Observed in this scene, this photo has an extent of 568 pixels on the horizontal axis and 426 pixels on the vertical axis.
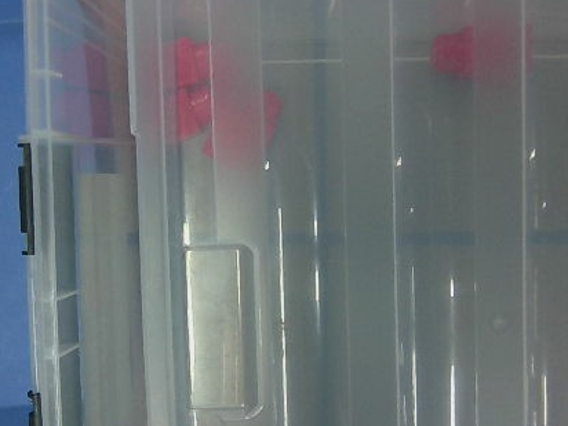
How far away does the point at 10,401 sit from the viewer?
0.453 meters

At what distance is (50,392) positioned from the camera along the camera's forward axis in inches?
9.93

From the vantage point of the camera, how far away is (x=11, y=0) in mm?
416

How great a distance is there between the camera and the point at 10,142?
0.445 metres
